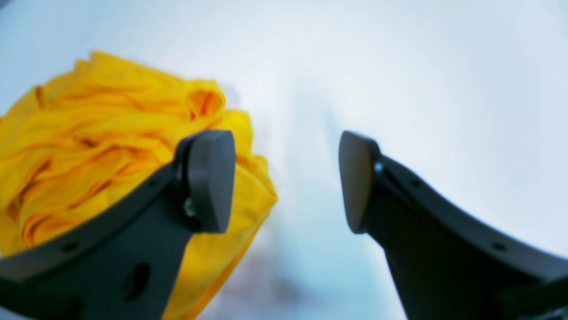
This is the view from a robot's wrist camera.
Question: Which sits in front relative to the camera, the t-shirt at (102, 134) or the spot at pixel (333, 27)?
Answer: the t-shirt at (102, 134)

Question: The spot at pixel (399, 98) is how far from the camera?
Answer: 24.6 centimeters

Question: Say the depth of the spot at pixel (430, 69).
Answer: 25.1 centimeters

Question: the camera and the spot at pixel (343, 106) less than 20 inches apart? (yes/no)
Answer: yes

